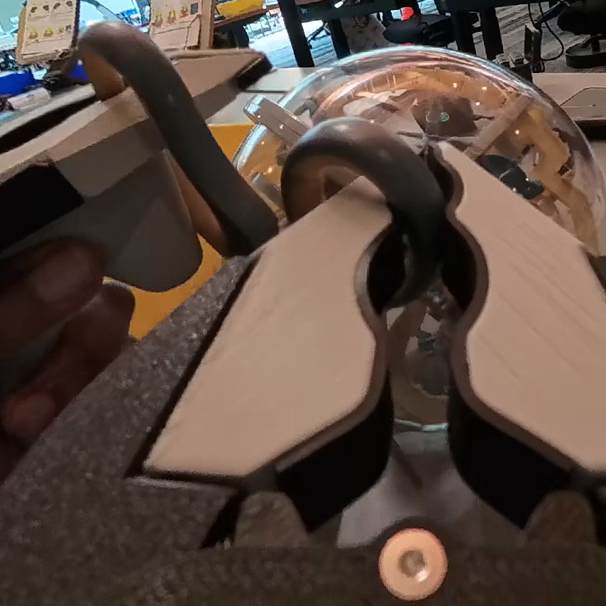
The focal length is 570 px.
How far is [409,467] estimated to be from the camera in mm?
309

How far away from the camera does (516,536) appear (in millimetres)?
258

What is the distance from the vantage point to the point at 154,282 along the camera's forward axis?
7.61 inches

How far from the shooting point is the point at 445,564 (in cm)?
5.6

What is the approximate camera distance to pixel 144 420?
7.9cm

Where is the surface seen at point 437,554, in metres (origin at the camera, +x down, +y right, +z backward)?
(0.023, 0.014, -0.058)

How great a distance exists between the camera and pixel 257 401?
7.8 cm

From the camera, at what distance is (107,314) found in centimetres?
21.7

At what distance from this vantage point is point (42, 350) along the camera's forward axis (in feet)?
0.677

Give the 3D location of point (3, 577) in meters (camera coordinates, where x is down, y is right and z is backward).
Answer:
(0.025, -0.027, -0.068)

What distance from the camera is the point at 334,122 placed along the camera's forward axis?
0.110 meters
